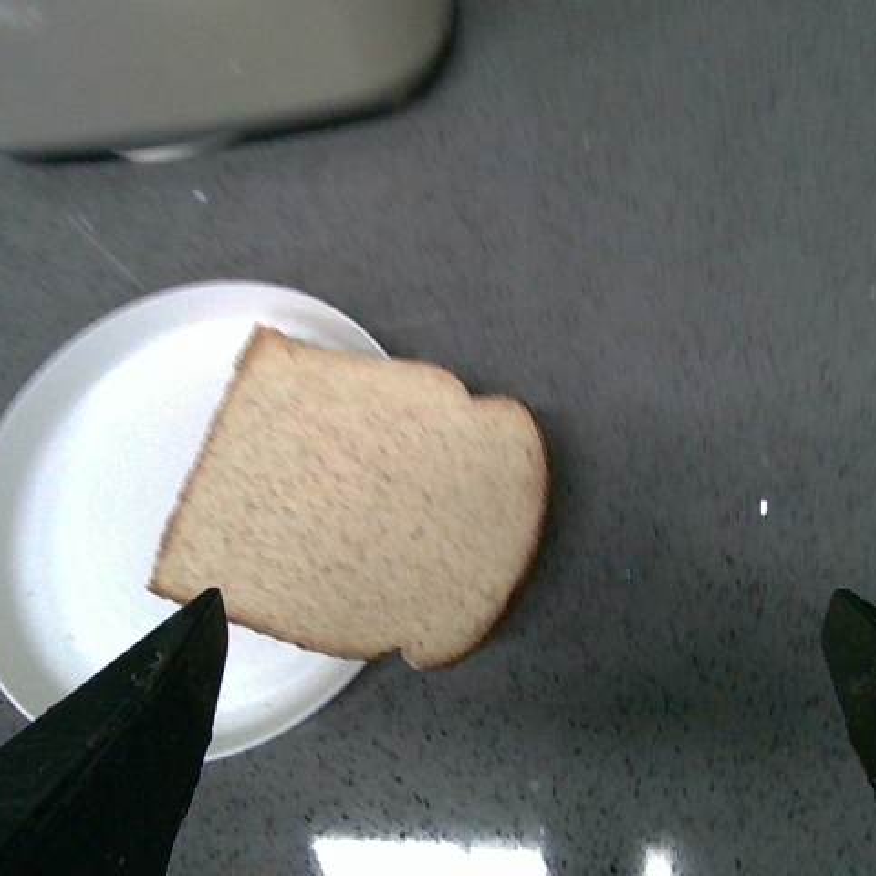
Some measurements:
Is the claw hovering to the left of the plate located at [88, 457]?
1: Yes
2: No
2

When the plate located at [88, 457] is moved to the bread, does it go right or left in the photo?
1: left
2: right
2

